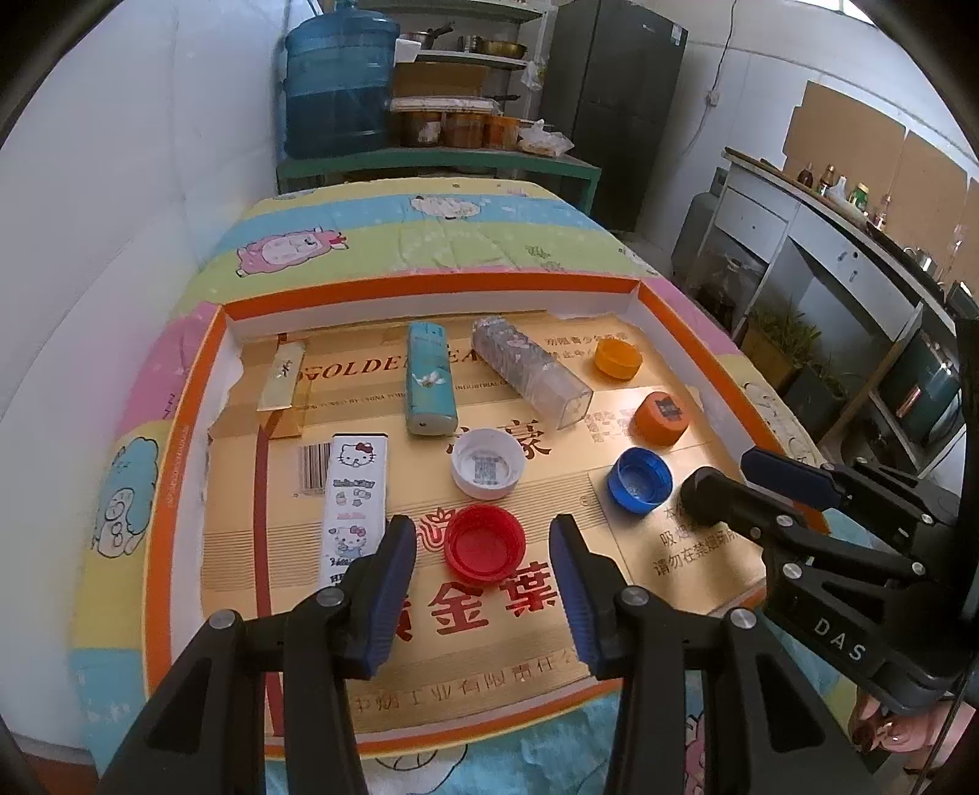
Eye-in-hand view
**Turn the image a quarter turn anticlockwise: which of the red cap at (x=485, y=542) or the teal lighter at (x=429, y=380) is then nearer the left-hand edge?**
the teal lighter

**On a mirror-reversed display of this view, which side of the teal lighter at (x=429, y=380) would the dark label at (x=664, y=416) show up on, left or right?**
left

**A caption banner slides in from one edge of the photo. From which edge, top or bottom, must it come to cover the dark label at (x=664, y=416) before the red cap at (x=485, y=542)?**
top

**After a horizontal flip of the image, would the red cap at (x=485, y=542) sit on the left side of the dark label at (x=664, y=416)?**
no

